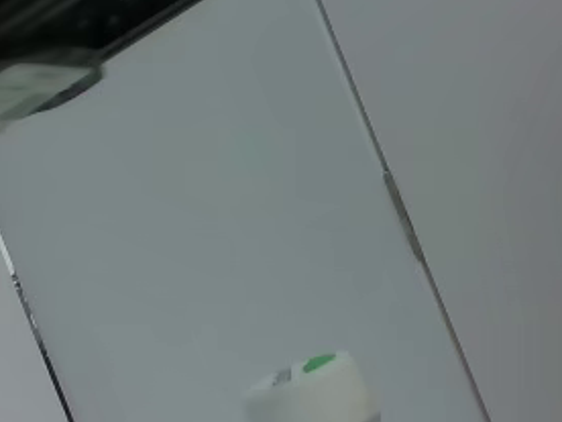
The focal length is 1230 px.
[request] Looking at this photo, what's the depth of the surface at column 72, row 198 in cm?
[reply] About 83.6 centimetres.
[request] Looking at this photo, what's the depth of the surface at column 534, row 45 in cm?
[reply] About 54.1 centimetres.
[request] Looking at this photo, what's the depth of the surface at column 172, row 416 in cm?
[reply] About 83.0 centimetres.
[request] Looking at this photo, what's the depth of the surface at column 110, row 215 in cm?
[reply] About 81.0 centimetres.
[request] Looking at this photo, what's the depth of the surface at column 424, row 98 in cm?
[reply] About 59.2 centimetres.
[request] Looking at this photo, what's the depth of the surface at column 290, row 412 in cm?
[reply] About 30.9 centimetres.
